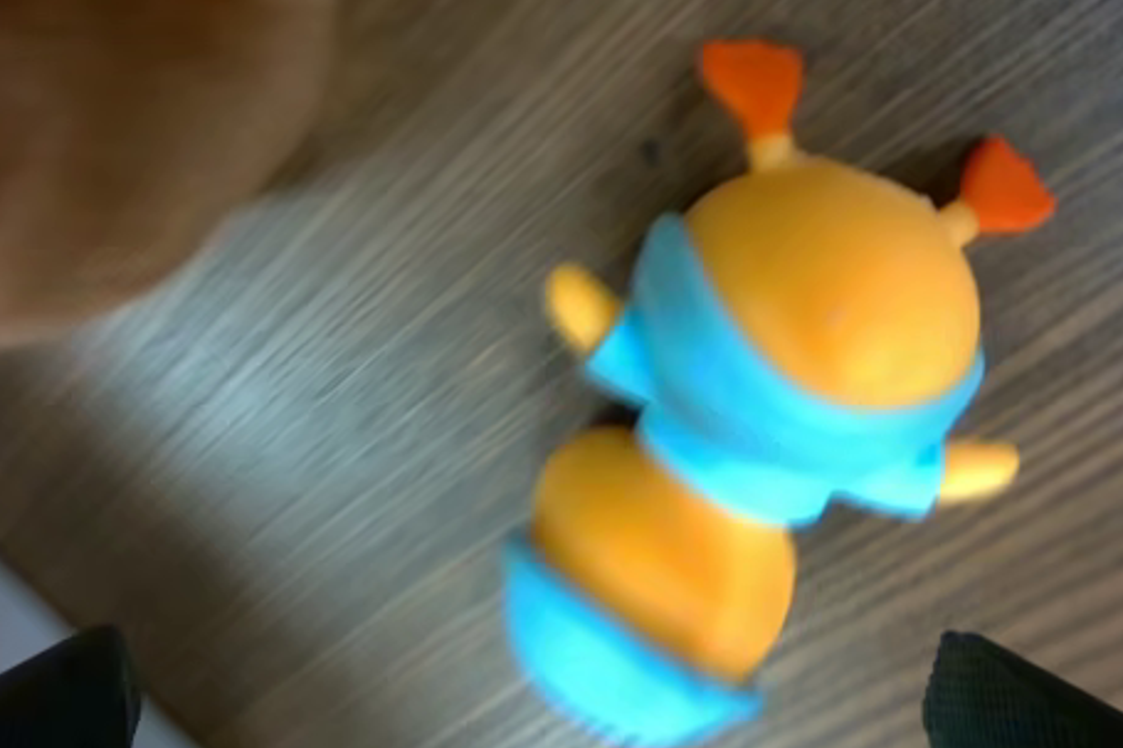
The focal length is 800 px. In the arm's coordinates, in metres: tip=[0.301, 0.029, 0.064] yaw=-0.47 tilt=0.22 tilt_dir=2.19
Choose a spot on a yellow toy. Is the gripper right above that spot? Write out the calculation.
Yellow toy: at (783, 346)
Spot straight below the gripper: (586, 501)
Offset right in the image ≈ 0.027 m
Offset up in the image ≈ 0.033 m
Image right, in the arm's axes = (cos(yaw), sin(yaw)) = (cos(-0.47), sin(-0.47)) = (0.892, -0.453)
Image up, in the arm's axes = (-sin(yaw), cos(yaw)) = (0.453, 0.892)
Move = offset right × image right + offset up × image up = 0.027 × (0.892, -0.453) + 0.033 × (0.453, 0.892) = (0.039, 0.017) m
Goal = tip + move = (0.301, 0.029) + (0.039, 0.017) = (0.340, 0.046) m
Distance to move = √(0.039² + 0.017²) = 0.043 m
Lined up (within 0.02 m)? 0.043 ≥ 0.02, so no
